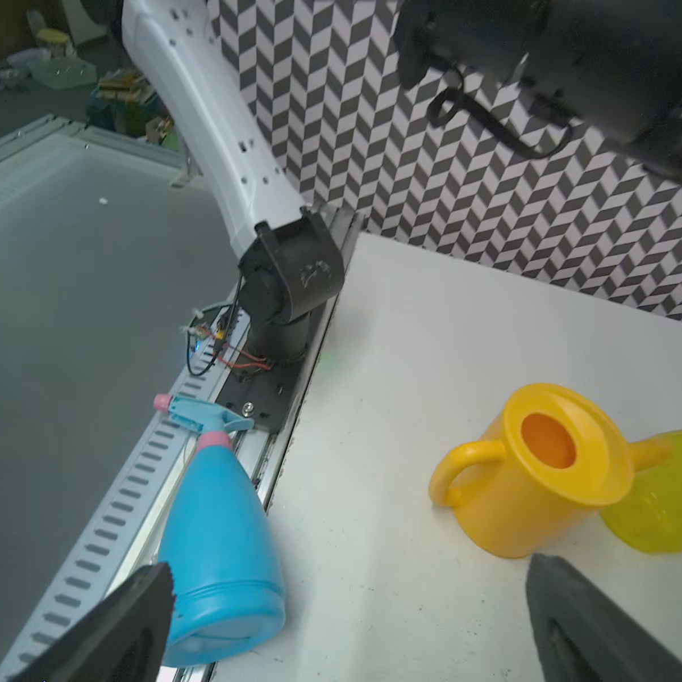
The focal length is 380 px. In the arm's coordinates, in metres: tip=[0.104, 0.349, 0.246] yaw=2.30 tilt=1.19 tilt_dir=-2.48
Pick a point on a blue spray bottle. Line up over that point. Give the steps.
Blue spray bottle: pixel (220, 555)
Going straight down, the gripper lands at: (264, 664)
Gap right in the image ≈ -0.037 m
Gap up in the image ≈ 0.045 m
Image right, in the arm's axes = (cos(yaw), sin(yaw)) = (cos(2.30), sin(2.30)) = (-0.666, 0.746)
Image up, in the arm's axes = (-sin(yaw), cos(yaw)) = (-0.746, -0.666)
Move = gap right * image right + gap up * image up = -0.037 * (-0.666, 0.746) + 0.045 * (-0.746, -0.666) = (-0.009, -0.058) m
New position = tip + move = (0.104, 0.349) + (-0.009, -0.058) = (0.095, 0.291) m
Distance to move = sqrt((-0.009)^2 + (-0.058)^2) = 0.059 m
Lined up to begin with (within 0.02 m)? 0.059 >= 0.02, so no
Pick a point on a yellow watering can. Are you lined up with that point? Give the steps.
Yellow watering can: pixel (553, 462)
Going straight down, the gripper lands at: (264, 664)
Gap right in the image ≈ 0.205 m
Gap up in the image ≈ 0.114 m
Image right, in the arm's axes = (cos(yaw), sin(yaw)) = (cos(2.30), sin(2.30)) = (-0.666, 0.746)
Image up, in the arm's axes = (-sin(yaw), cos(yaw)) = (-0.746, -0.666)
Move = gap right * image right + gap up * image up = 0.205 * (-0.666, 0.746) + 0.114 * (-0.746, -0.666) = (-0.222, 0.077) m
New position = tip + move = (0.104, 0.349) + (-0.222, 0.077) = (-0.118, 0.426) m
Distance to move = sqrt((-0.222)^2 + 0.077^2) = 0.235 m
Lined up (within 0.02 m)? 0.235 >= 0.02, so no
